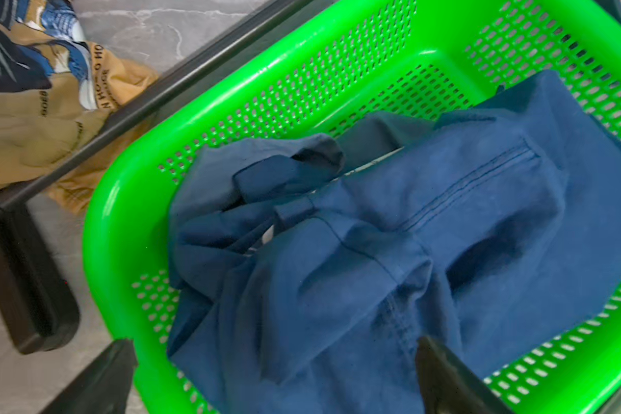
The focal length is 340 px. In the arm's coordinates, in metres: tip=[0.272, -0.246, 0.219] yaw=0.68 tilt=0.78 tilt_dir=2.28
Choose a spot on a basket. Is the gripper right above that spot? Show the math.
Basket: at (470, 17)
Where the gripper would land: (284, 325)
Gap right in the picture ≈ 0.163 m
Gap up in the picture ≈ 0.222 m
Picture right, in the arm's axes = (cos(yaw), sin(yaw)) = (cos(0.68), sin(0.68)) = (0.778, 0.629)
Picture up, in the arm's axes = (-sin(yaw), cos(yaw)) = (-0.629, 0.778)
Move = gap right × picture right + gap up × picture up = 0.163 × (0.778, 0.629) + 0.222 × (-0.629, 0.778) = (-0.013, 0.275) m
New position = tip + move = (0.272, -0.246) + (-0.013, 0.275) = (0.259, 0.029) m
Distance to move = √((-0.013)² + 0.275²) = 0.275 m
Lined up (within 0.02 m)? 0.275 ≥ 0.02, so no
